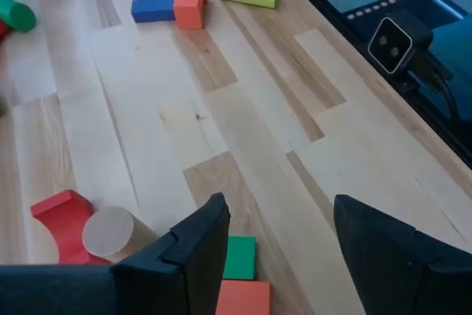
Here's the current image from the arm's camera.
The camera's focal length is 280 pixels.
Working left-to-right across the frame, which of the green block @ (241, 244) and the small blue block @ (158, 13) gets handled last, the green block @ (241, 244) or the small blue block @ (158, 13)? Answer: the green block
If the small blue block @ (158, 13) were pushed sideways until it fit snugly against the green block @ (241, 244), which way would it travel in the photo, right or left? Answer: right
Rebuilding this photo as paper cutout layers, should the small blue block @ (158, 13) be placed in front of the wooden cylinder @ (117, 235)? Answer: no
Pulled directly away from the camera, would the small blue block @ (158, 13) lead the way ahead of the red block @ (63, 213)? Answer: yes
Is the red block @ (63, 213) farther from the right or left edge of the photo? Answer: right
